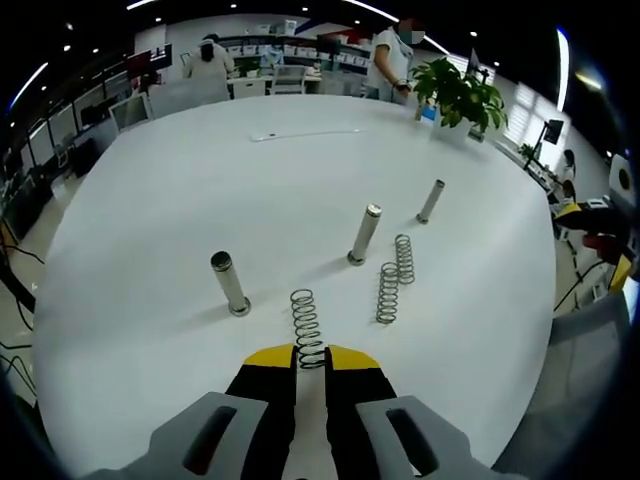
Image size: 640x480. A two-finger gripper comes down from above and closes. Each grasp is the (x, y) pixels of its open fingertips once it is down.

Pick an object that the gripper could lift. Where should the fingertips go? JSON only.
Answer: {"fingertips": [[399, 231], [406, 292]]}

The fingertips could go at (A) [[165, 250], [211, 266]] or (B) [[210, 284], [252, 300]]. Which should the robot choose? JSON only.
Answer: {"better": "B", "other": "misses"}

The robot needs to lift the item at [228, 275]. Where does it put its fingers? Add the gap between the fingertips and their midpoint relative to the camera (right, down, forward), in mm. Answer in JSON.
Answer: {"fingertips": [[223, 311], [239, 268]], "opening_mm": 33, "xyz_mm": [-53, 24, 125]}

